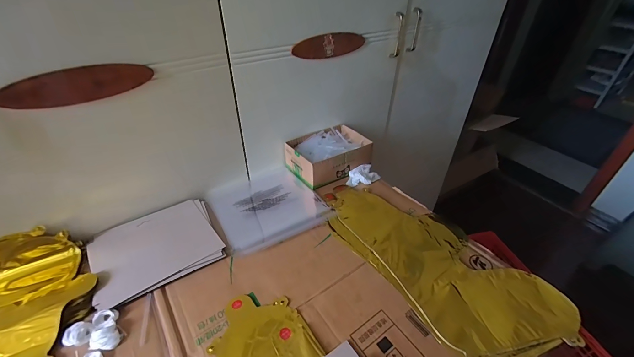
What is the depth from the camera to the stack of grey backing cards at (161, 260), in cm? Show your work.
Opposite edges: (91, 304), (224, 243)
Real span across the view ~ 26.0 cm
Span in pixels = sqrt((224 - 91)**2 + (304 - 243)**2) = 146 px
Focal length ~ 290 px
Depth = focal length * real span / span in pixels = 290 * 26.0 / 146 = 51.6 cm
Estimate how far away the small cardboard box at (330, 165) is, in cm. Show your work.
Opposite edges: (289, 169), (370, 140)
Real span across the view ~ 21.4 cm
Span in pixels = sqrt((370 - 289)**2 + (169 - 140)**2) = 86 px
Depth = focal length * real span / span in pixels = 290 * 21.4 / 86 = 72.2 cm
